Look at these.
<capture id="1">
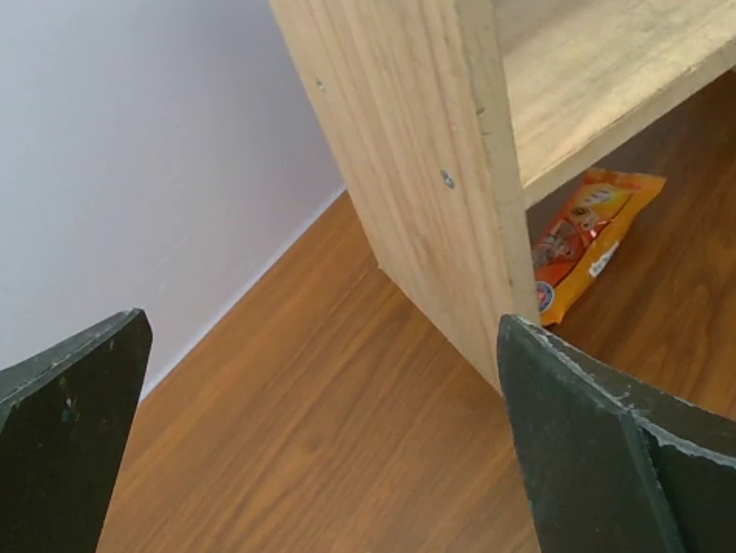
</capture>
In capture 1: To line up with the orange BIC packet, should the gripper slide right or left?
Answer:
Right.
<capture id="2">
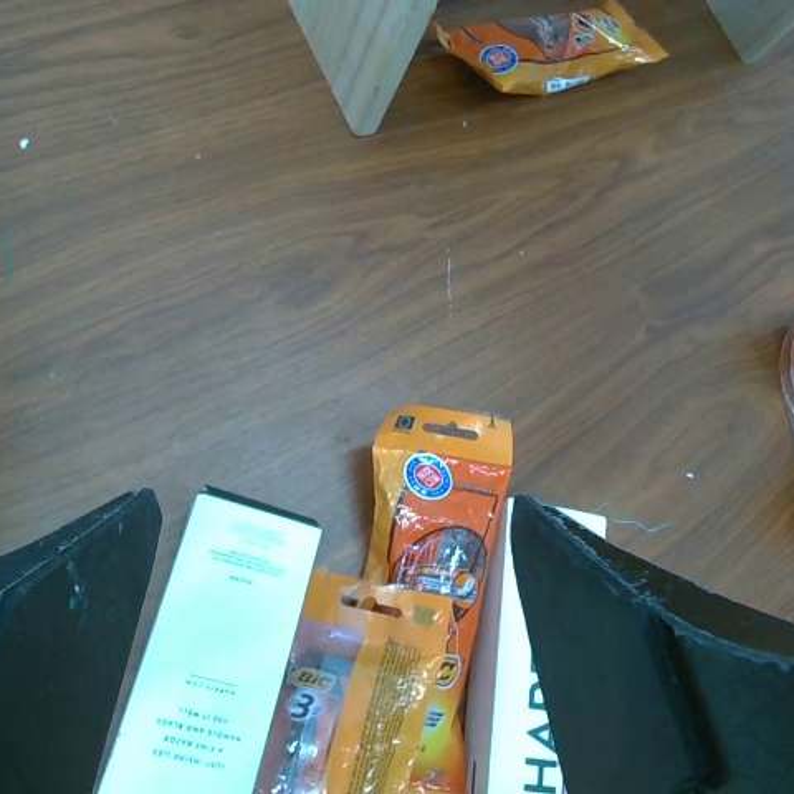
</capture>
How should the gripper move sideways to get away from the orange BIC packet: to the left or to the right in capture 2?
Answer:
Left.
